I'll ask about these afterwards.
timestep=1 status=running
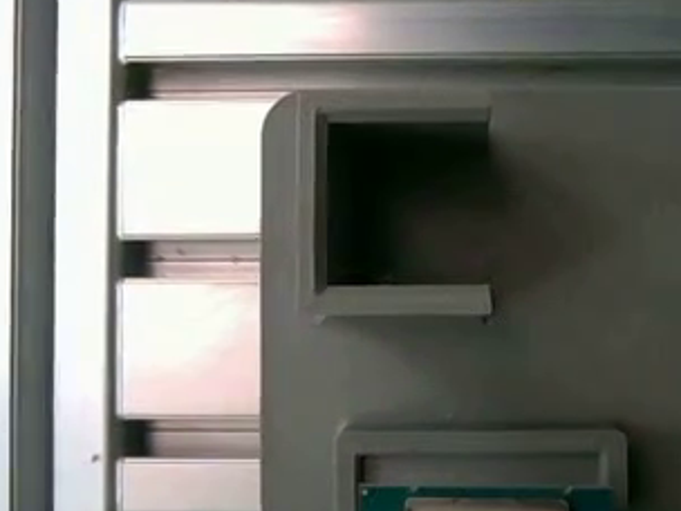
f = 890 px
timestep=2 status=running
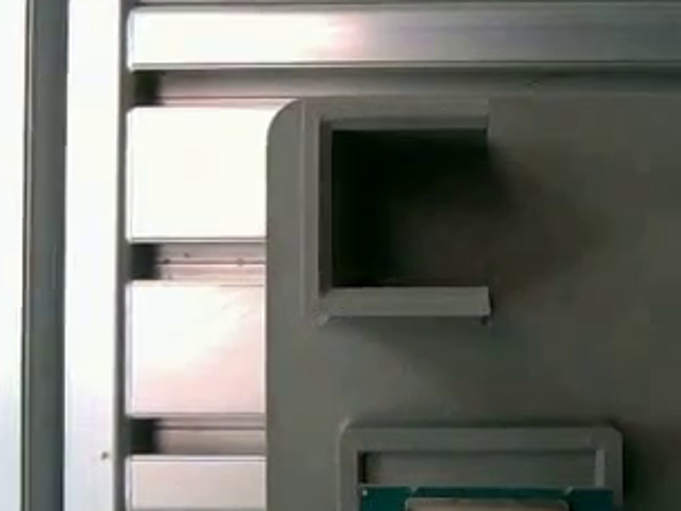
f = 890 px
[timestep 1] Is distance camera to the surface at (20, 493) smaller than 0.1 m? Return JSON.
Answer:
{"result": false}
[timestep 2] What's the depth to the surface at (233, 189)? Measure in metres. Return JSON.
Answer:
{"result_m": 0.207}
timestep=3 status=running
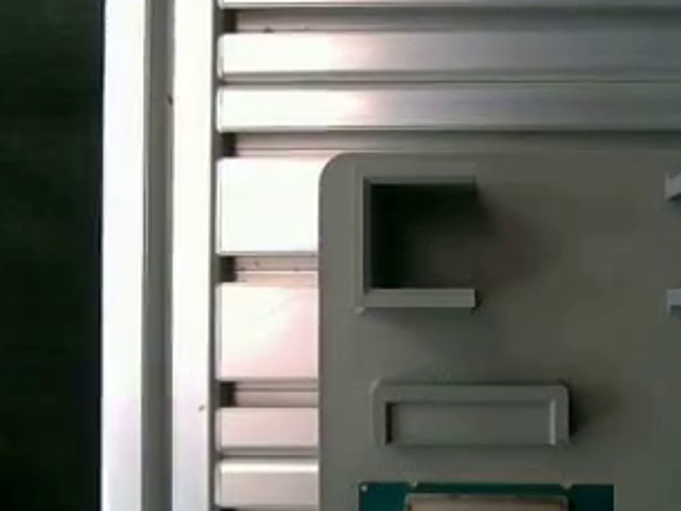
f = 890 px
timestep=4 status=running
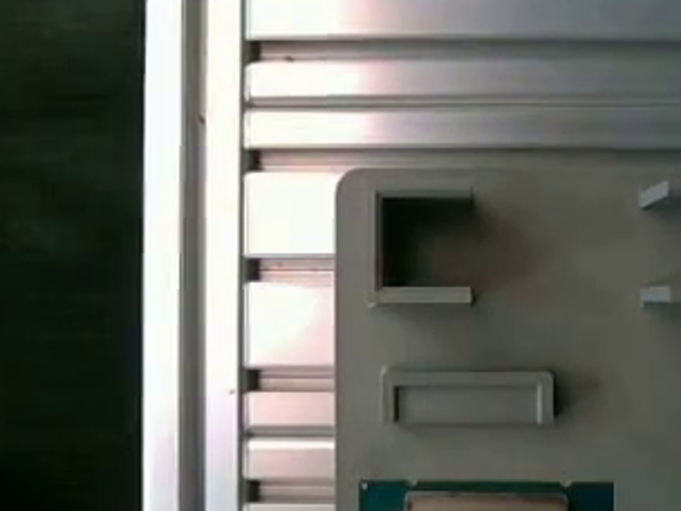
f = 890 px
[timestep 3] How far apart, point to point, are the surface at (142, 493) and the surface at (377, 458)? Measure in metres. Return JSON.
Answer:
{"result_m": 0.077}
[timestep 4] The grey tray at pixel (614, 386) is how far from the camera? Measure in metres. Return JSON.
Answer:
{"result_m": 0.303}
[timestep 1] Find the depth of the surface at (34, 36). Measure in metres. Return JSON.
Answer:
{"result_m": 0.208}
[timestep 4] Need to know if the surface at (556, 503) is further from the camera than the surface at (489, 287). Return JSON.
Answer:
{"result": false}
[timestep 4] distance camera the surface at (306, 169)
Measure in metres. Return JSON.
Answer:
{"result_m": 0.329}
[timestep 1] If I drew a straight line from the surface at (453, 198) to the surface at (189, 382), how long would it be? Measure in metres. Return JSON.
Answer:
{"result_m": 0.071}
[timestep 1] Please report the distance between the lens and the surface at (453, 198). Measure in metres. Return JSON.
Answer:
{"result_m": 0.188}
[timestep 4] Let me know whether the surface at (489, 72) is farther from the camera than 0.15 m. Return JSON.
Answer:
{"result": true}
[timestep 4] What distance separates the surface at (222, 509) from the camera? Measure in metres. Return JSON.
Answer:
{"result_m": 0.326}
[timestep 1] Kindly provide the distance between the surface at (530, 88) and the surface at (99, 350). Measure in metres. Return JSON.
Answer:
{"result_m": 0.112}
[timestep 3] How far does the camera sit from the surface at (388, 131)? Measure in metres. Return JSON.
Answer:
{"result_m": 0.285}
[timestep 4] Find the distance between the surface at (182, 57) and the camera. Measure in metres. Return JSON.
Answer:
{"result_m": 0.331}
